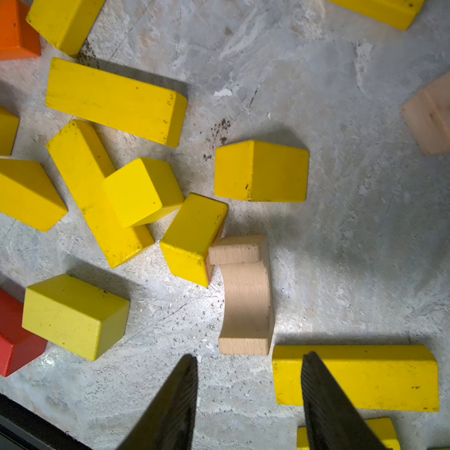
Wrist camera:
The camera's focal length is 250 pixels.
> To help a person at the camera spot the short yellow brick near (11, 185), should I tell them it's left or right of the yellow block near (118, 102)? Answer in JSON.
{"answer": "left"}
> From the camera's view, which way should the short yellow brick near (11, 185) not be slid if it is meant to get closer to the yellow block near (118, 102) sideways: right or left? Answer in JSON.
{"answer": "left"}
